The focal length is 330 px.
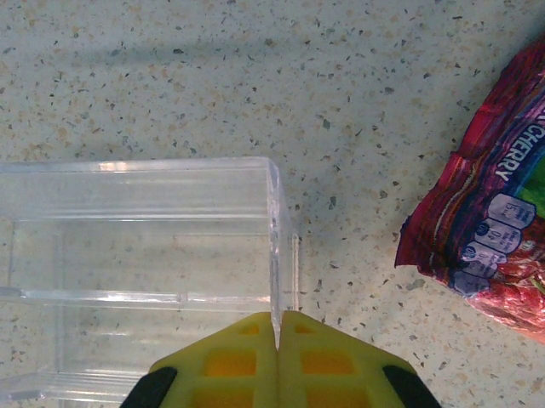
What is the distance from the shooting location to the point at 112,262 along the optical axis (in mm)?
147

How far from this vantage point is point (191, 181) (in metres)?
0.141

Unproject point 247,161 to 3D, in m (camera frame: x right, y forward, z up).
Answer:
(-0.011, 0.138, 0.019)

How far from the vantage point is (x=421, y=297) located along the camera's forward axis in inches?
5.21

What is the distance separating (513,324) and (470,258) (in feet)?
0.092

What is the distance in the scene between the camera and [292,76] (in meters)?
0.137

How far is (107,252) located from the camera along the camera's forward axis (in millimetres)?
147

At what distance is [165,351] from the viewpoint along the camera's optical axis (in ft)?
0.474

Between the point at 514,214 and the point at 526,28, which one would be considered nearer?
the point at 514,214

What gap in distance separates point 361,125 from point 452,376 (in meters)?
0.107

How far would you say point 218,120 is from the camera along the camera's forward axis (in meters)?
0.141

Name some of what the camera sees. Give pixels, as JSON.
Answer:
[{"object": "clear box", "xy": [136, 255]}]

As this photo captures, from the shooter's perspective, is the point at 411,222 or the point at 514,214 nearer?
the point at 514,214

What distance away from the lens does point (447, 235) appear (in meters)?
0.111

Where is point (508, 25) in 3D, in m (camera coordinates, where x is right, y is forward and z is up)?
(0.091, 0.128, 0.070)

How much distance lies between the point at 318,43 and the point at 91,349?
166mm

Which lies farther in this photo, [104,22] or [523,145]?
[104,22]

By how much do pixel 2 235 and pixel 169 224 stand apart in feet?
0.267
